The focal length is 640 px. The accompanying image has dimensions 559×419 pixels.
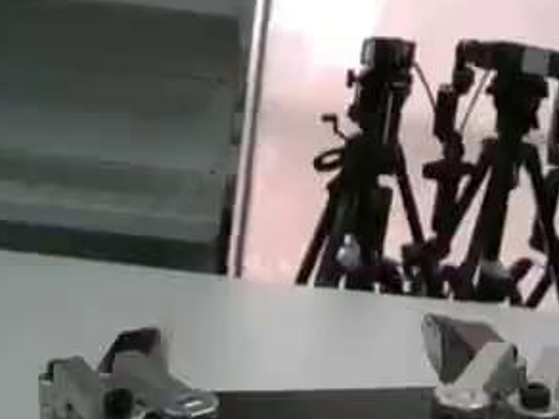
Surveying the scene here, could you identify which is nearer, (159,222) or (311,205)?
(159,222)

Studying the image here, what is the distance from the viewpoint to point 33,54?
1.34m

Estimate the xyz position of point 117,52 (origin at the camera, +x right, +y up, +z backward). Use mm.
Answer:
(-340, 330, -1336)

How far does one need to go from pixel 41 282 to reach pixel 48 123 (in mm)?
929

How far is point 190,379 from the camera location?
39.3cm

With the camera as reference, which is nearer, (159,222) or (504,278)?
(159,222)

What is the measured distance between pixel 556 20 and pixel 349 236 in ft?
2.82

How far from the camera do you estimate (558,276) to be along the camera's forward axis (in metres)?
1.24

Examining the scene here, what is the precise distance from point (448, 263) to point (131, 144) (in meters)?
0.71

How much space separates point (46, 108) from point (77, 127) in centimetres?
7.5

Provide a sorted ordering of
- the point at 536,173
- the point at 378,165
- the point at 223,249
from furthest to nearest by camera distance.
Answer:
1. the point at 536,173
2. the point at 378,165
3. the point at 223,249

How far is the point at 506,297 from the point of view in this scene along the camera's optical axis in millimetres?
1237

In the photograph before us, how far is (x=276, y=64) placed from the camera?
1.42 meters

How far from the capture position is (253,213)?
4.821 feet

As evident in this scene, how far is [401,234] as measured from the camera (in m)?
1.27

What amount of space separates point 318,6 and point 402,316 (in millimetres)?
1037

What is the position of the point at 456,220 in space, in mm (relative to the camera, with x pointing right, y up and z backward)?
(335, -22, -1196)

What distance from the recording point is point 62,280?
1.741 feet

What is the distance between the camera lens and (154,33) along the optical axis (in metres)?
1.33

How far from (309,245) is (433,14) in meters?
0.63

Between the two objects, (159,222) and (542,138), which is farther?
(542,138)

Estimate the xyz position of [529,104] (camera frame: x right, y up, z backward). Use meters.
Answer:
(0.463, 0.195, -1.162)

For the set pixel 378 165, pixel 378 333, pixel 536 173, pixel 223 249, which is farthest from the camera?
pixel 536 173
